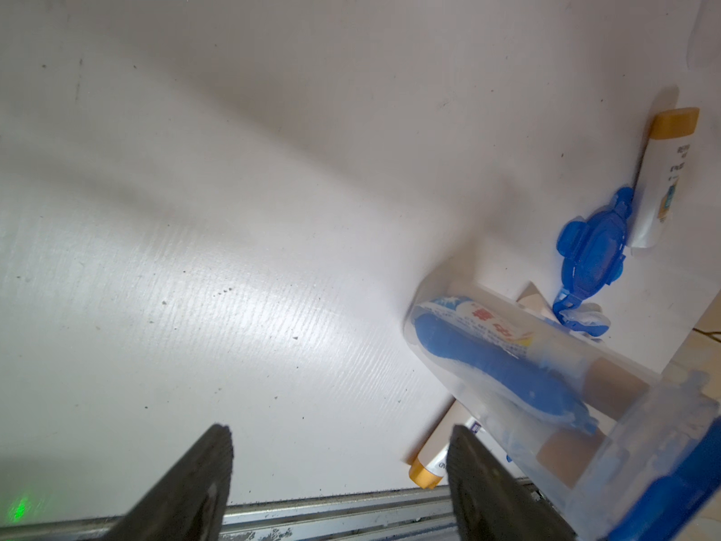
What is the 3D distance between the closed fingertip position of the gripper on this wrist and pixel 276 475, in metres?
0.173

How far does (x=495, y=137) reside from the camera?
0.692 ft

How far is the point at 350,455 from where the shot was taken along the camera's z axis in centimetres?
26.0

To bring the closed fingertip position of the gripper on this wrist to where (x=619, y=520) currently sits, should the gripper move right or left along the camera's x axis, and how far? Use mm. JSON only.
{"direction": "right", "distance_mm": 103}

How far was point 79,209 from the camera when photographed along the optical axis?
11.8 cm

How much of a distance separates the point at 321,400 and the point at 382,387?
53 mm

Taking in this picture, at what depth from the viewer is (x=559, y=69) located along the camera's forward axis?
0.711ft

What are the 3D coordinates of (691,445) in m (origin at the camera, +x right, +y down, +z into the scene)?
(0.117, 0.058, 0.116)

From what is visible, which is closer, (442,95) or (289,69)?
(289,69)

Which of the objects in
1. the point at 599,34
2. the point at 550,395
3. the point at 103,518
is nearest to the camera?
the point at 550,395

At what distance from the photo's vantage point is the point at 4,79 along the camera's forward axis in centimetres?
9.6

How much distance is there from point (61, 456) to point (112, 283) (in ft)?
0.319

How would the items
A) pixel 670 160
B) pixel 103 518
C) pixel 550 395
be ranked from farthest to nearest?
pixel 670 160, pixel 103 518, pixel 550 395

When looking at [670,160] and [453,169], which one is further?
[670,160]

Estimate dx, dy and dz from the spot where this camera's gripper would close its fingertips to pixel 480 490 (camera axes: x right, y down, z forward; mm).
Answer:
(36, 0, -19)

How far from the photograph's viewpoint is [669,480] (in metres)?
0.115

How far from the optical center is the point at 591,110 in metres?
0.247

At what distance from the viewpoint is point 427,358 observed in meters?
0.212

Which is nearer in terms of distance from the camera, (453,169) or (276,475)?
(453,169)

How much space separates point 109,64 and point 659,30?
37.2cm

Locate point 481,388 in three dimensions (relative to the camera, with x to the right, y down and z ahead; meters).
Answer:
(0.066, 0.061, 0.172)

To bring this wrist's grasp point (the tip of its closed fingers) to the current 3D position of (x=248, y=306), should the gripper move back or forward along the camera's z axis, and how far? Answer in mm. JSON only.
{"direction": "forward", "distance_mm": 73}

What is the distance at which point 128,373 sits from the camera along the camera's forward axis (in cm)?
14.9

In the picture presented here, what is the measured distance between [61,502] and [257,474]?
0.111 metres

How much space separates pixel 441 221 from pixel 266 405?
16.8cm

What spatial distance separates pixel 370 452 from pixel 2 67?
0.309 metres

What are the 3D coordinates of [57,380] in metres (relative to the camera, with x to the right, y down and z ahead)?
(-0.146, 0.050, 0.135)
